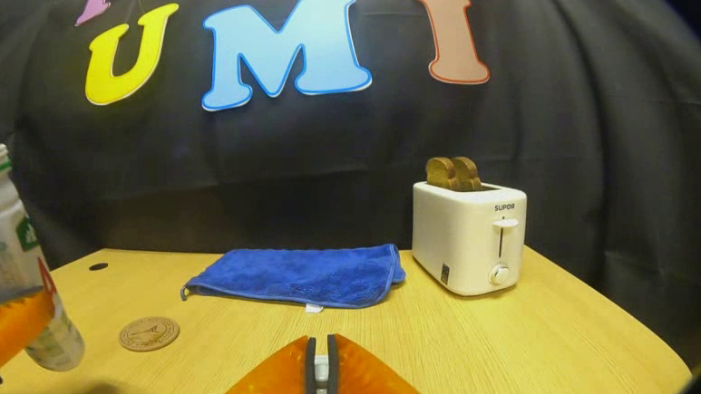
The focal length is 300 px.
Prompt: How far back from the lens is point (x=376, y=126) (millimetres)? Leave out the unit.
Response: 614

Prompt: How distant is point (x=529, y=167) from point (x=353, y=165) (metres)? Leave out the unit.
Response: 0.44

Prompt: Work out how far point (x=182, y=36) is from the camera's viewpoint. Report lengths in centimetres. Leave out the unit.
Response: 55

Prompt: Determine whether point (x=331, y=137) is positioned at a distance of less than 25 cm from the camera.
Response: no

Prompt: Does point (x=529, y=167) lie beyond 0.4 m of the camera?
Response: yes

